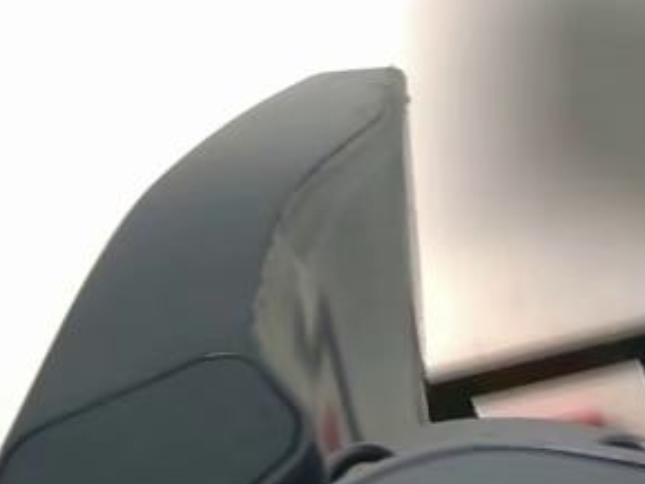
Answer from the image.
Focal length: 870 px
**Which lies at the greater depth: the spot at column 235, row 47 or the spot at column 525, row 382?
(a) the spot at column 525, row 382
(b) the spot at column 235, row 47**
(a)

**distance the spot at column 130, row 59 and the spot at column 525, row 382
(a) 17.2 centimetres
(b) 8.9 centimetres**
(a)

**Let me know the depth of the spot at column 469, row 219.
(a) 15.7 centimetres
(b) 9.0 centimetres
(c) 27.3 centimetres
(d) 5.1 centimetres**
(c)

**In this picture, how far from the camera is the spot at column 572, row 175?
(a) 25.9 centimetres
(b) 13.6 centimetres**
(a)

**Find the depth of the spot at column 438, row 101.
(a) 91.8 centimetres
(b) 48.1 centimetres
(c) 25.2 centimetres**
(c)

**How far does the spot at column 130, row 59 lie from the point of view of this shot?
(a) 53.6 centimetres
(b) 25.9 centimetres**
(b)

